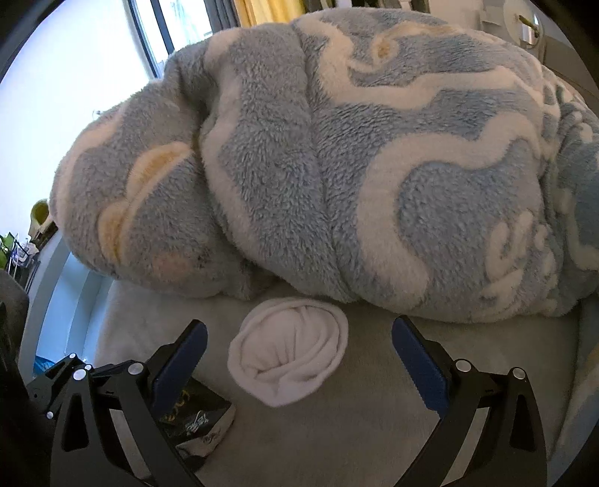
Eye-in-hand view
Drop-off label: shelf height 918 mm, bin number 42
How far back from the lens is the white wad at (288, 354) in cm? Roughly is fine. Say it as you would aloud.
twelve centimetres

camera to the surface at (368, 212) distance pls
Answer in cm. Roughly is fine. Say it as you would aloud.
nine centimetres

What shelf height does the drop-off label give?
918 mm

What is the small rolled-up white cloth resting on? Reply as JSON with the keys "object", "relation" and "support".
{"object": "rolled-up white cloth", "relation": "on", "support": "grey fabric surface"}

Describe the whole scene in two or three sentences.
A thick, fluffy blue-grey blanket with cream patterns is bunched up across a grey fabric surface. In front of it lies a rolled-up white cloth between two dark gripper fingers, with a dark packet near the left finger. A window and some yellow and grey curtains can be seen in the background.

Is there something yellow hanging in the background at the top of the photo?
Yes, a yellow curtain hangs there.

